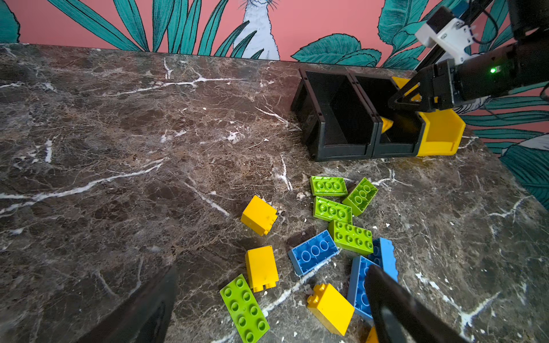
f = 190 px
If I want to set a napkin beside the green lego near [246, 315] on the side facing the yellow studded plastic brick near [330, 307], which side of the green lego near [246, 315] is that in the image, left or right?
right
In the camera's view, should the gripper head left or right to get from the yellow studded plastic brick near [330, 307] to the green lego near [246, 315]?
left
